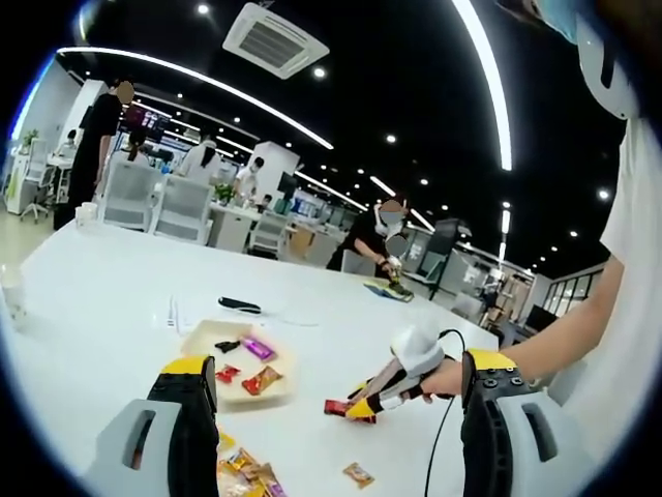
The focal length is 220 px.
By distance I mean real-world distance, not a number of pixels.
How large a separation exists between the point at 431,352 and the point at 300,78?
3.512 meters

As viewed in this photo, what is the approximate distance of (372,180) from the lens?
5.382m

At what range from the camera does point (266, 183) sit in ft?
16.967

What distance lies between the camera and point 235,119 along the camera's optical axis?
429.3cm

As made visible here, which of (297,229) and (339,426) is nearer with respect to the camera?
(339,426)

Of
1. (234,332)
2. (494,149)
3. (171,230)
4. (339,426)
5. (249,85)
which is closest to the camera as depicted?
(339,426)

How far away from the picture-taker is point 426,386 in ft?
0.861

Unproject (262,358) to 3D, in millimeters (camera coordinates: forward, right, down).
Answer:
(368, -139, 200)

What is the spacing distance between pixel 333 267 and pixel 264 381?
143.4cm

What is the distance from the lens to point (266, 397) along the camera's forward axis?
267 mm

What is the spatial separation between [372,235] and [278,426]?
58.93 inches

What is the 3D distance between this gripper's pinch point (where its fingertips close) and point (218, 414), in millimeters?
252

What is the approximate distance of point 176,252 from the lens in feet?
2.174

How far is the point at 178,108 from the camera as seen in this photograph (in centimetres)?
351.5

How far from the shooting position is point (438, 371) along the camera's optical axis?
0.901 ft

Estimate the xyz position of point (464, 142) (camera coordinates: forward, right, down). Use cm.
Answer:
(257.4, 195.3, -167.6)

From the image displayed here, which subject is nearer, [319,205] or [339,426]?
[339,426]

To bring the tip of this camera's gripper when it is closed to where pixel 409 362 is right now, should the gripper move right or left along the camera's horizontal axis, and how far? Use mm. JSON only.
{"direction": "right", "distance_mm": 108}

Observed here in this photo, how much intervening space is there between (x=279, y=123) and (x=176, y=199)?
4.148 meters

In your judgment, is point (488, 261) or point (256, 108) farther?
point (488, 261)

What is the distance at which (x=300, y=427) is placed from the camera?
25.3cm

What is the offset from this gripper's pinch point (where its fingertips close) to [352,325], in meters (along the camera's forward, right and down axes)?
(0.599, 0.060, 0.196)

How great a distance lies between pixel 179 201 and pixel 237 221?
47.98 inches

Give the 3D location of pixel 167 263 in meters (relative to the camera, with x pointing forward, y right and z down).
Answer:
(0.548, -0.535, 0.031)

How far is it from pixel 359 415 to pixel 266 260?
918mm

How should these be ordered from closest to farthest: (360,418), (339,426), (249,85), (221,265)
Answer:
(339,426) → (360,418) → (221,265) → (249,85)

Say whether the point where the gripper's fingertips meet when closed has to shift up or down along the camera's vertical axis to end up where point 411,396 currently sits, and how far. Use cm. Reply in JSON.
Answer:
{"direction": "down", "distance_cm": 16.3}
